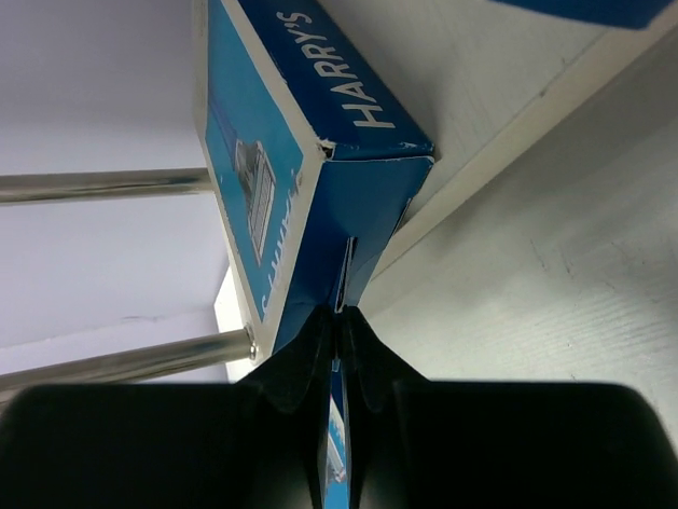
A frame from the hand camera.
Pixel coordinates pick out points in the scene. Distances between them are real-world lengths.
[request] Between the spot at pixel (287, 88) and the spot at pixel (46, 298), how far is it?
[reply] about 70.8 centimeters
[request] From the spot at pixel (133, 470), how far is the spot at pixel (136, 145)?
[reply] about 42.6 centimeters
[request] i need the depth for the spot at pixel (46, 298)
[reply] about 65.8 centimeters
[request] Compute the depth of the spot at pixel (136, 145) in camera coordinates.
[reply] about 39.8 centimeters
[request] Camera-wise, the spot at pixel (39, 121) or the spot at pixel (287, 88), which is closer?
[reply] the spot at pixel (287, 88)
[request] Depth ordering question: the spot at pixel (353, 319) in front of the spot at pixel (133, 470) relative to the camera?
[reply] no
